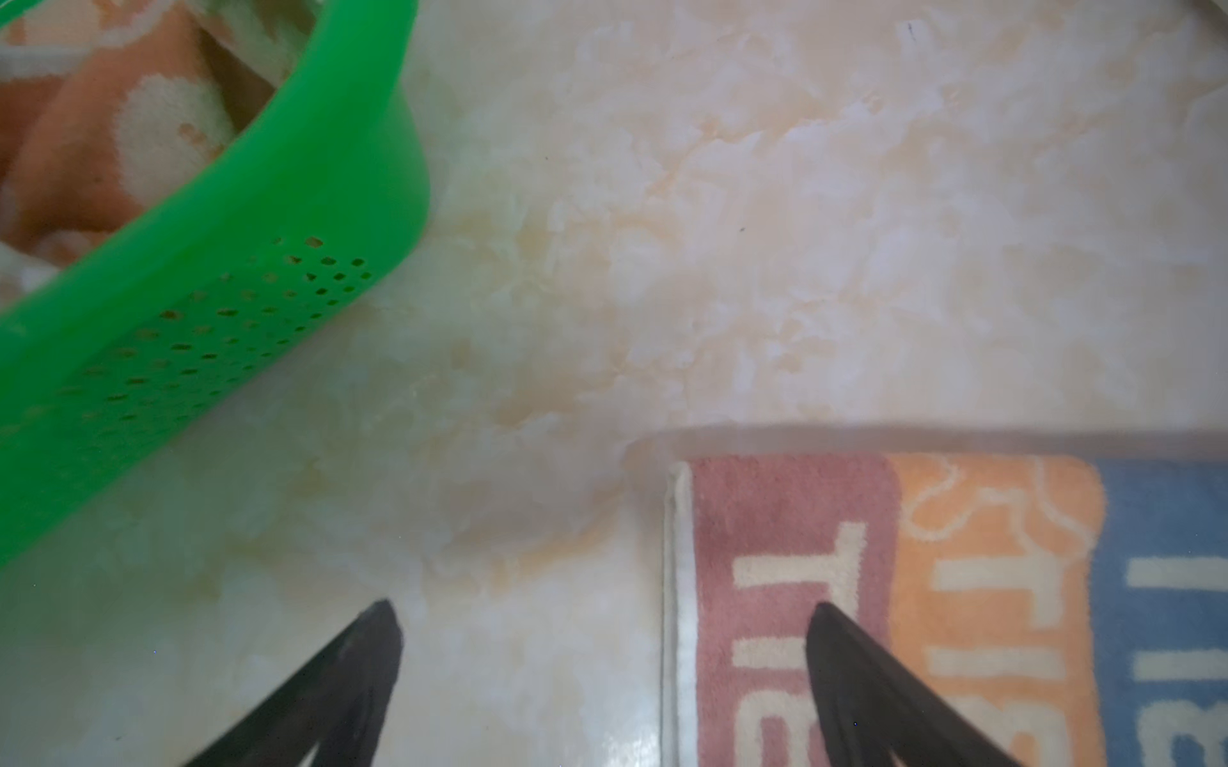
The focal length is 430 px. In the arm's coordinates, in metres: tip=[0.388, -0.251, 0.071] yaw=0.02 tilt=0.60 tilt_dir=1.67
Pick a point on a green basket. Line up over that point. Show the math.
Green basket: pixel (270, 259)
Spot straight below the gripper: (605, 554)
Gap right in the picture ≈ -0.083 m
Gap up in the picture ≈ 0.082 m
Picture right, in the arm's axes = (cos(yaw), sin(yaw)) = (cos(0.02), sin(0.02)) = (1.000, 0.020)
Picture up, in the arm's axes = (-sin(yaw), cos(yaw)) = (-0.020, 1.000)
Move = gap right * picture right + gap up * picture up = -0.083 * (1.000, 0.020) + 0.082 * (-0.020, 1.000) = (-0.085, 0.080) m
Target = tip + move = (0.388, -0.251) + (-0.085, 0.080) = (0.303, -0.171) m
Length of the move = sqrt((-0.085)^2 + 0.080^2) = 0.117 m
Lined up already (within 0.02 m)? 0.117 >= 0.02, so no
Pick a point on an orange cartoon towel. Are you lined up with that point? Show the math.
Orange cartoon towel: pixel (134, 84)
Spot straight below the gripper: (605, 554)
Gap right in the picture ≈ -0.116 m
Gap up in the picture ≈ 0.122 m
Picture right, in the arm's axes = (cos(yaw), sin(yaw)) = (cos(0.02), sin(0.02)) = (1.000, 0.020)
Picture up, in the arm's axes = (-sin(yaw), cos(yaw)) = (-0.020, 1.000)
Move = gap right * picture right + gap up * picture up = -0.116 * (1.000, 0.020) + 0.122 * (-0.020, 1.000) = (-0.118, 0.120) m
Target = tip + move = (0.388, -0.251) + (-0.118, 0.120) = (0.270, -0.131) m
Length of the move = sqrt((-0.118)^2 + 0.120^2) = 0.168 m
Lined up (within 0.02 m)? 0.168 >= 0.02, so no
